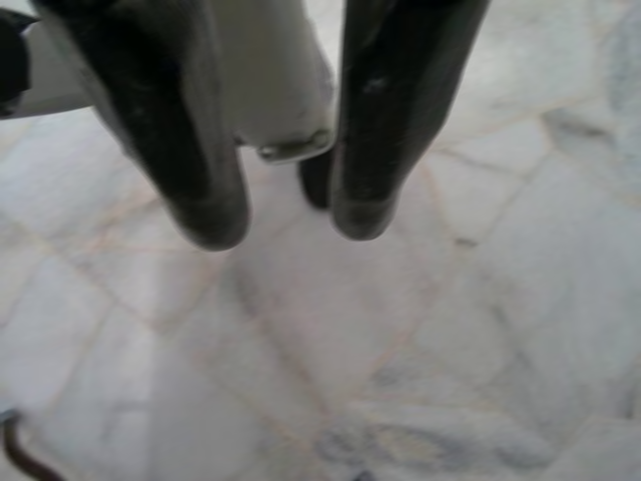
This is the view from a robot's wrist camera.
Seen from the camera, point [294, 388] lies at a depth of 67.6 cm.
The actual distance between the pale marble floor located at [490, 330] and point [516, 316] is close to 4.7 cm.
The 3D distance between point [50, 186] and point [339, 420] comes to 62.9 cm.
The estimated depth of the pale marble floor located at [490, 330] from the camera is 65.5 cm.
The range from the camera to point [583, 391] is 65.6 cm.
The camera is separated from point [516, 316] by 65.2 cm.
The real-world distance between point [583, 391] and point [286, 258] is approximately 52.8 cm.
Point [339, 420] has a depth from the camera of 67.5 cm.
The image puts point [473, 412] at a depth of 66.4 cm.
